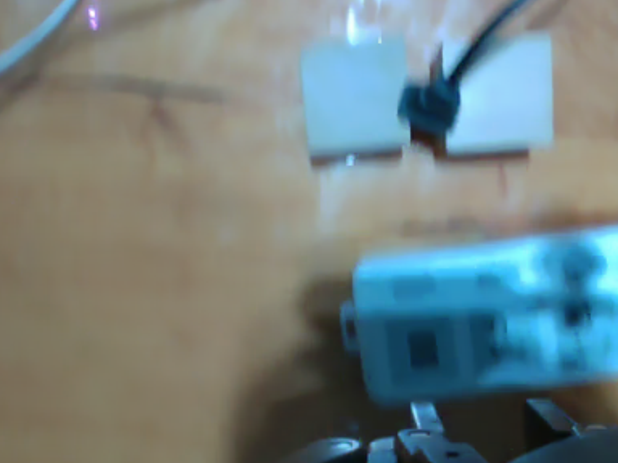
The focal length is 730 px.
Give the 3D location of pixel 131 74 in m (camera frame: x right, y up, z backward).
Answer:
(-0.093, 0.082, -0.392)

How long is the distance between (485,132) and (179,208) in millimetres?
165

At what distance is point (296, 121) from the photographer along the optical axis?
0.388 metres

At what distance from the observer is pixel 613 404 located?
38.6cm

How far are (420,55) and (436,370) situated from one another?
16.4 centimetres

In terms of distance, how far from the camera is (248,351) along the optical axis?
15.61 inches

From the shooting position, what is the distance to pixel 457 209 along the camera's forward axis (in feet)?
1.267

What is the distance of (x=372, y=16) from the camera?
0.383 m

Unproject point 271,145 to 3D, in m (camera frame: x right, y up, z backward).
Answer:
(-0.020, 0.046, -0.390)

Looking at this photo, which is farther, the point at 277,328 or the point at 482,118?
the point at 277,328

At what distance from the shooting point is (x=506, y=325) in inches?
14.07

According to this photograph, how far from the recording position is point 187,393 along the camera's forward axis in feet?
1.311

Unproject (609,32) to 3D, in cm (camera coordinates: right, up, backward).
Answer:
(15.7, 10.4, -37.6)

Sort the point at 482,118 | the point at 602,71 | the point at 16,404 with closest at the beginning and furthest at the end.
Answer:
the point at 482,118 < the point at 602,71 < the point at 16,404

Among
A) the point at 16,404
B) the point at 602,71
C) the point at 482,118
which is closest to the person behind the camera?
the point at 482,118

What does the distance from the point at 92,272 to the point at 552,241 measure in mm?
241

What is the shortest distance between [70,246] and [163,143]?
75 mm

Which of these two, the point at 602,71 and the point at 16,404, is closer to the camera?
the point at 602,71

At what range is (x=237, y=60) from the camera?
1.274 feet

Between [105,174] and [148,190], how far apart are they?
0.024 meters

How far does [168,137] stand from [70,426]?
0.166m

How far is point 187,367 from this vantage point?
399 millimetres
